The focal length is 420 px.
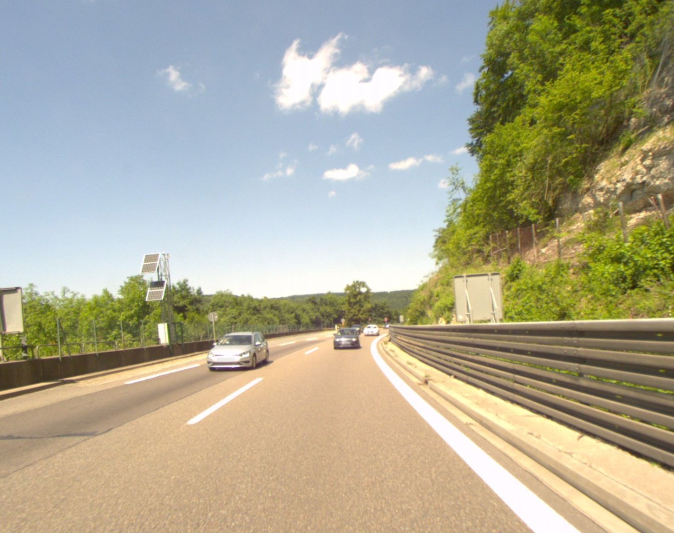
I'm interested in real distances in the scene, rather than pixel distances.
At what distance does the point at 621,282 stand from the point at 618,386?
293 inches

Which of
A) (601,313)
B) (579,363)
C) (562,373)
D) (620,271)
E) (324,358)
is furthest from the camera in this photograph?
(324,358)

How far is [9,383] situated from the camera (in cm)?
1075

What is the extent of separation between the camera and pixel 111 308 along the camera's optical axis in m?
28.8

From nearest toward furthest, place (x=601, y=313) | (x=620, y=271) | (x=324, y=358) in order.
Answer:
(x=601, y=313) < (x=620, y=271) < (x=324, y=358)

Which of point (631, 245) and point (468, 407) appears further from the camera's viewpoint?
point (631, 245)

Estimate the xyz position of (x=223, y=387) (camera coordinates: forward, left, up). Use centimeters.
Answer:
(1176, 331, -350)

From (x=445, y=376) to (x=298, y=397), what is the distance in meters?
4.43

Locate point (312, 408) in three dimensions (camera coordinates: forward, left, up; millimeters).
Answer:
(8369, 518, -2929)

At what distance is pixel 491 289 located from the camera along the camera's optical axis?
37.6ft

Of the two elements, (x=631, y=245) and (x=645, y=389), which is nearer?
(x=645, y=389)

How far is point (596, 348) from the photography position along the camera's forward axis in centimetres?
461

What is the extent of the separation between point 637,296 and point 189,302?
178 feet

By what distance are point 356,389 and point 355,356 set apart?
33.8 feet

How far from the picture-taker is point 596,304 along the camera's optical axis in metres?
10.4

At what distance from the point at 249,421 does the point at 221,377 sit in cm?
740

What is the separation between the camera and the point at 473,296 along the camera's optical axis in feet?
38.0

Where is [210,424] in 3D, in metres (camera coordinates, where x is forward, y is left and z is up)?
(7.11, 2.25, -2.80)

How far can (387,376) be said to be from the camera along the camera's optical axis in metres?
13.0

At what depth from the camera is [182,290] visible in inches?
2341

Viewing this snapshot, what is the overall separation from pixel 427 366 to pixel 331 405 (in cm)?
696

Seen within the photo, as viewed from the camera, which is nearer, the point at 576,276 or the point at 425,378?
the point at 425,378

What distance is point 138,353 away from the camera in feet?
61.2
